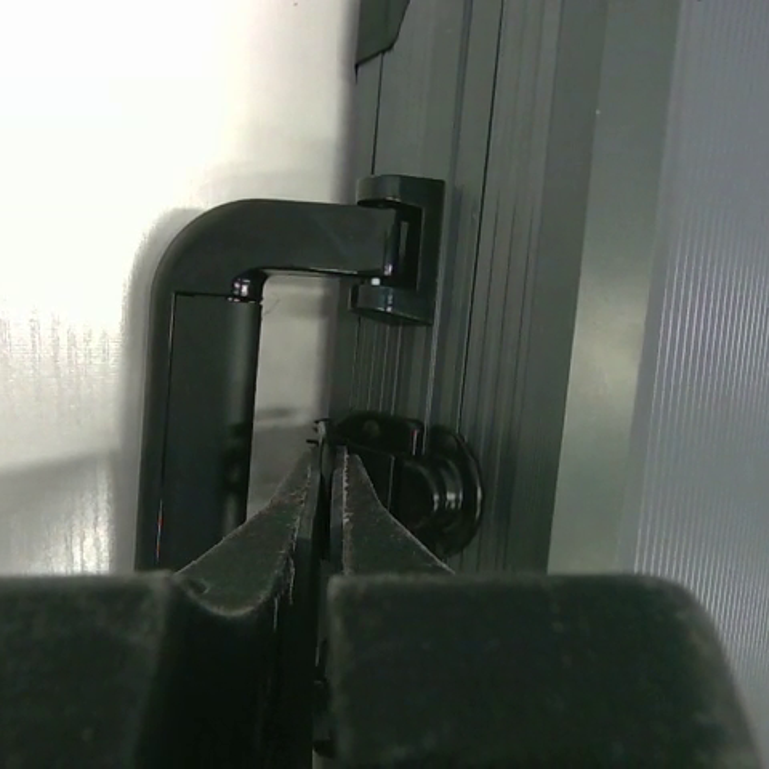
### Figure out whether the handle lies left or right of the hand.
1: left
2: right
1

